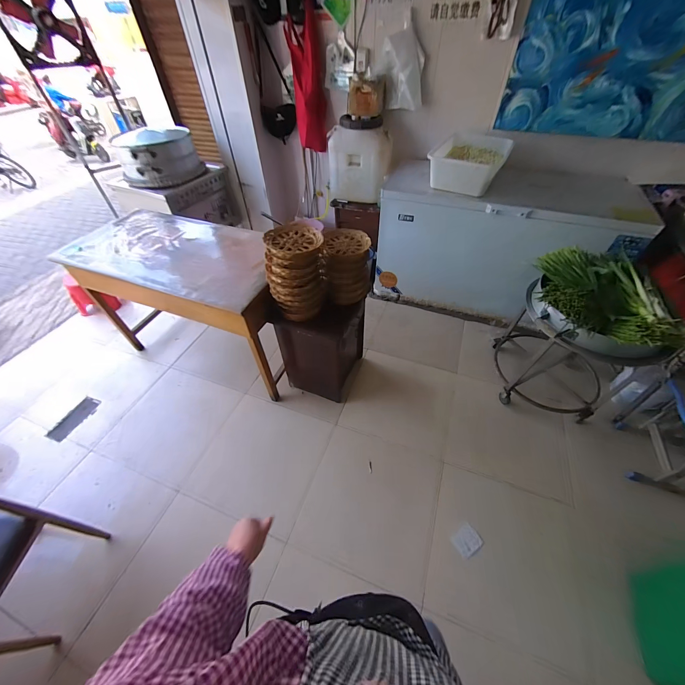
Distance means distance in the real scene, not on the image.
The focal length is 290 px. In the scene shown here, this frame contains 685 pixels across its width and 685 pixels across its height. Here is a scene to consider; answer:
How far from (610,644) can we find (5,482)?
9.575 ft

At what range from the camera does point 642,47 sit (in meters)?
1.59

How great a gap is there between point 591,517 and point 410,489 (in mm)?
834

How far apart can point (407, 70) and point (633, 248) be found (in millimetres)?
1789

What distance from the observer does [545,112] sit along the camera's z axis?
1.86m

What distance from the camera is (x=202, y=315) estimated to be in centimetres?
167.3

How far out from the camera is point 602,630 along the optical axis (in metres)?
1.11

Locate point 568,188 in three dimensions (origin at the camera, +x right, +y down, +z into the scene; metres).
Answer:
(1.487, -1.011, 1.933)

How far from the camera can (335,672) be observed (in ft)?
0.85

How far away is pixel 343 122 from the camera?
2.04m

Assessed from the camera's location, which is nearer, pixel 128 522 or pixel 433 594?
pixel 433 594

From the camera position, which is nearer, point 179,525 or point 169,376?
point 179,525

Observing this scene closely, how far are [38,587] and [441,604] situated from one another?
165.6 centimetres

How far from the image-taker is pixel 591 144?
180.2cm

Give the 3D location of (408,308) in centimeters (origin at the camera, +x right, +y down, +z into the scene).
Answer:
(47.1, -24.3, 209.3)

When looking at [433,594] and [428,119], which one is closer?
[433,594]

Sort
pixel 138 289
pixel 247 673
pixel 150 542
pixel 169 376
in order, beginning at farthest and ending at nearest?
pixel 169 376
pixel 138 289
pixel 150 542
pixel 247 673

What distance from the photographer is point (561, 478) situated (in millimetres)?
1466

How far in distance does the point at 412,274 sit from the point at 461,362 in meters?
0.75

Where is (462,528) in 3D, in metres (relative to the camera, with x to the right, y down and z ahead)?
(0.547, 0.847, 1.337)

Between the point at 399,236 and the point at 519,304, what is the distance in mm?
920

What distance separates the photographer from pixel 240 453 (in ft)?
5.13

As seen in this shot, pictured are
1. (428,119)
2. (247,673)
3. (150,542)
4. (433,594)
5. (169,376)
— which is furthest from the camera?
(428,119)
